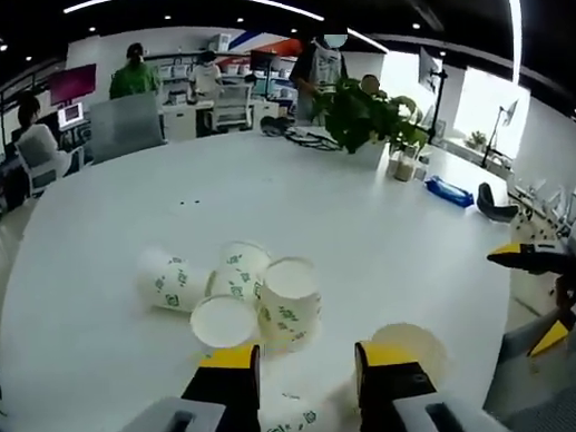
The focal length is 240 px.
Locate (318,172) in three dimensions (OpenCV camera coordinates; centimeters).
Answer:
(8.8, -13.1, 68.6)

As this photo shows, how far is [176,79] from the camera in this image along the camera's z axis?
3.875m

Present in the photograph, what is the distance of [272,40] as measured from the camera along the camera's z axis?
481.0cm

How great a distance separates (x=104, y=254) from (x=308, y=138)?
0.944m

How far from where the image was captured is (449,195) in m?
0.620

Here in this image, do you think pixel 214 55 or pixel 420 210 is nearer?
pixel 420 210

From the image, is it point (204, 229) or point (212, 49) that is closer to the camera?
point (204, 229)

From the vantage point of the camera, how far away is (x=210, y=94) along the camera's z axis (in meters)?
3.510

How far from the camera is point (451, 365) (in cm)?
19.2

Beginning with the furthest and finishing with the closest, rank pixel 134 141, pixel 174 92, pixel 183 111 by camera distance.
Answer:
pixel 174 92
pixel 183 111
pixel 134 141

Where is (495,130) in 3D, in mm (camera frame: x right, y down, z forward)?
(2396, -1087, 1825)

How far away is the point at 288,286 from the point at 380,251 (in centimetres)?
24.6

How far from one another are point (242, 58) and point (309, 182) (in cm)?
550.1

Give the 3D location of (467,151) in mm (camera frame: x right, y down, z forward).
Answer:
(2484, -968, 2514)

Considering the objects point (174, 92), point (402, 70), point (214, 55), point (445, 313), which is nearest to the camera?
point (445, 313)

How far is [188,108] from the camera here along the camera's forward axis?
7.821 ft

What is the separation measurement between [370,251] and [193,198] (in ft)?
1.258

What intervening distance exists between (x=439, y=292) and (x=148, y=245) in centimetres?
48.7

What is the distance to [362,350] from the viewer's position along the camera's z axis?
0.298 feet

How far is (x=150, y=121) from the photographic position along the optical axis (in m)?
1.167

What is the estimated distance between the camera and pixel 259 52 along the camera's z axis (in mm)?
3266

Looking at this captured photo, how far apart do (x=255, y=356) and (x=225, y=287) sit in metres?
0.142

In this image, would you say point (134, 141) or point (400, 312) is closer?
point (400, 312)
